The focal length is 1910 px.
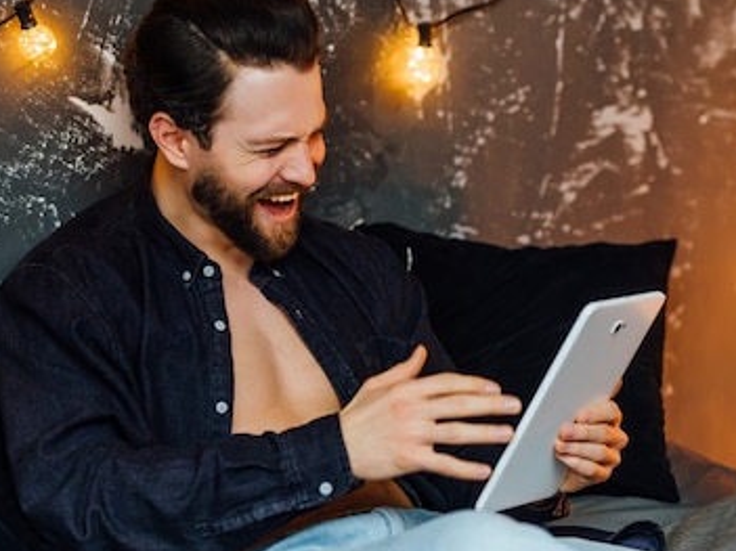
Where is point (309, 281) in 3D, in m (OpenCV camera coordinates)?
(-0.07, 0.01, 2.40)

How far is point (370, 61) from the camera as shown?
2.97m

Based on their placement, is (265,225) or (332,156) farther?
(332,156)

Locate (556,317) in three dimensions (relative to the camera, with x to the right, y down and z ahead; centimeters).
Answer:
(27, 6, 272)

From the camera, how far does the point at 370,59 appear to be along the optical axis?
297 centimetres

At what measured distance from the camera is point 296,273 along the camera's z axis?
239 centimetres

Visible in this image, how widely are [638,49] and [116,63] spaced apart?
3.13 feet

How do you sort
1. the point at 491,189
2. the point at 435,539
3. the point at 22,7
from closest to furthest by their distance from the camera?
the point at 435,539, the point at 22,7, the point at 491,189

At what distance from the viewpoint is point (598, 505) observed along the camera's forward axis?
2600mm

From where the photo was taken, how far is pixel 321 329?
2.33 metres

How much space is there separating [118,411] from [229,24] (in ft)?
1.56

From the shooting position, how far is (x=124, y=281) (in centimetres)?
220

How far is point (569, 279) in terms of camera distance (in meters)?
2.79

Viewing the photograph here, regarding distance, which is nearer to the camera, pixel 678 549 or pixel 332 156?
pixel 678 549

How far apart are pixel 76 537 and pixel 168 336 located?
0.29 m

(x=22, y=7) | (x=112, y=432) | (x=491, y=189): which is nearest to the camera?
(x=112, y=432)

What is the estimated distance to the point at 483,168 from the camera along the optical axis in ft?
10.2

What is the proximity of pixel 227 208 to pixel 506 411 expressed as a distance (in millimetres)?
516

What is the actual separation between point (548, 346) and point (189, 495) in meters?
0.86

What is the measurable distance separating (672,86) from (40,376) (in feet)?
5.05

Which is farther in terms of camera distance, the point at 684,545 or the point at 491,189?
the point at 491,189

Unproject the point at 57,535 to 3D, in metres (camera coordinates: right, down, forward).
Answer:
(-0.33, 0.28, 2.06)

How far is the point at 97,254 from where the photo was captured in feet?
7.24
